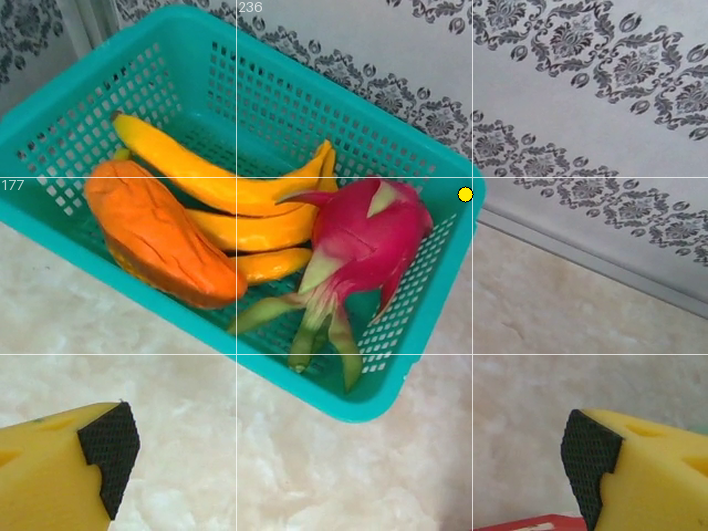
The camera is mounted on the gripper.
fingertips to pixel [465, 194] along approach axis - 32 centimeters.
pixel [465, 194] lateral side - Right.
